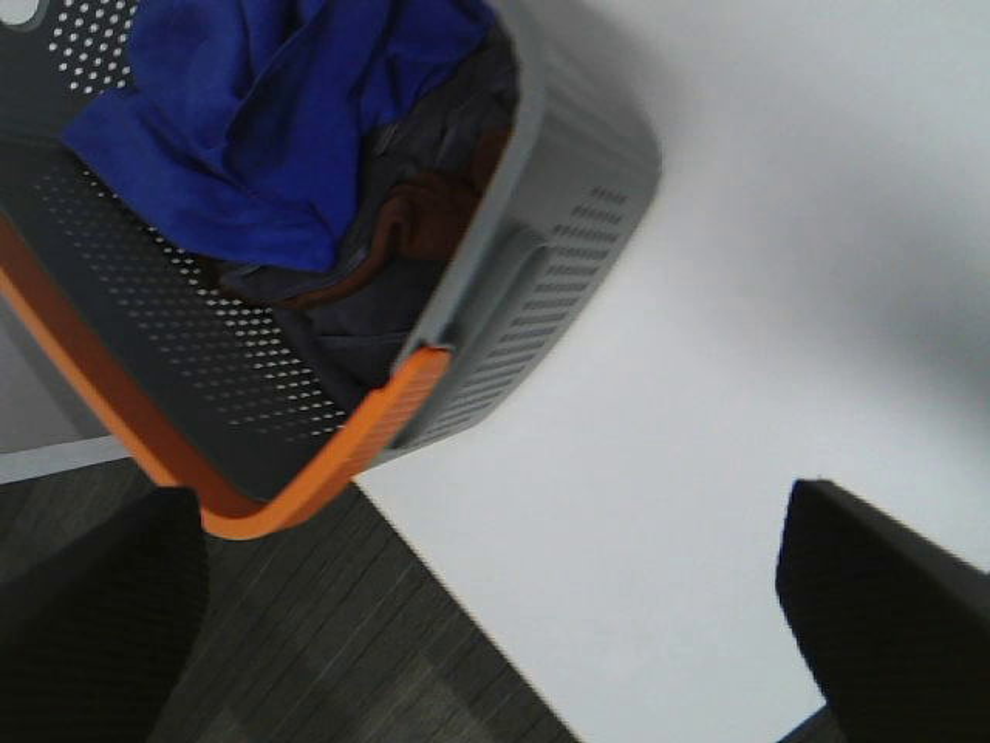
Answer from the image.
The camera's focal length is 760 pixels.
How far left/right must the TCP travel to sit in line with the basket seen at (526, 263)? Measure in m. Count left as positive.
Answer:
-0.018
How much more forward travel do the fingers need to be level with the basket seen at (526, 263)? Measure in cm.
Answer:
21.2
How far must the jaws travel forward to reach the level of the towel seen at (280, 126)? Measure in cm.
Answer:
35.2
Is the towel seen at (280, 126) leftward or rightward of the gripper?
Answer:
left
